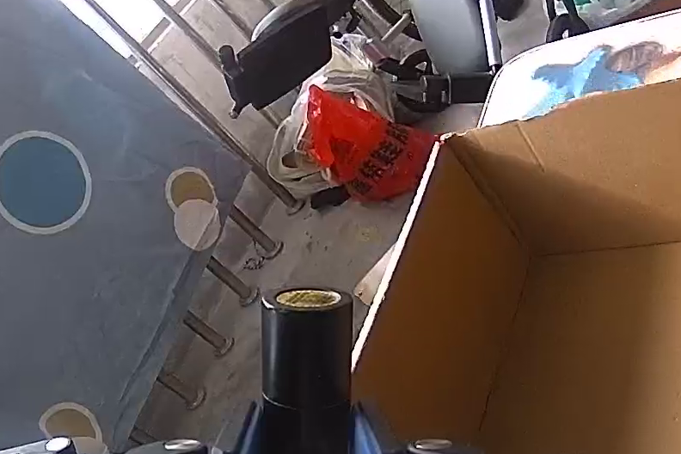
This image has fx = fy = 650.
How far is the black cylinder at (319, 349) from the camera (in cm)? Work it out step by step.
True span ≈ 1.8 cm
Edges: (261, 349), (351, 349)
Span in the image = 351 - 261 = 90 px
Depth = focal length × true span / span in the image = 650 × 1.8 / 90 = 13.0 cm
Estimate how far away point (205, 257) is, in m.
1.52
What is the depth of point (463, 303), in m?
0.37
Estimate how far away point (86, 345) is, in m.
1.30
